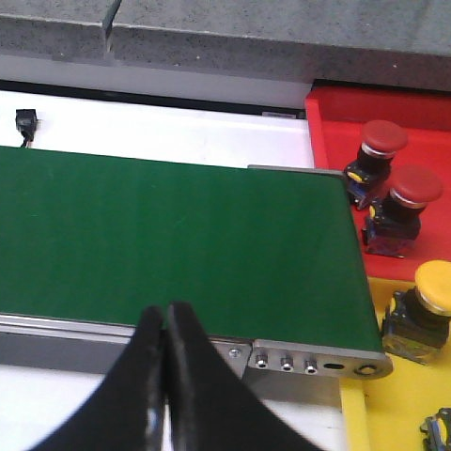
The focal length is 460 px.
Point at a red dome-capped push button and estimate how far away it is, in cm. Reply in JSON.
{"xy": [384, 136], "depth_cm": 38.8}
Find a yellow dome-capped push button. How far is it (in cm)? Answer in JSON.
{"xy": [441, 279], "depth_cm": 29.2}
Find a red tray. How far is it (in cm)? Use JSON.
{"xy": [434, 119], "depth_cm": 50.7}
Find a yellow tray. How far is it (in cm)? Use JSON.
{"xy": [386, 409], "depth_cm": 31.2}
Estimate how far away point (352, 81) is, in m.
0.479
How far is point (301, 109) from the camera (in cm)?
53.1
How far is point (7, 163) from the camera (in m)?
0.364
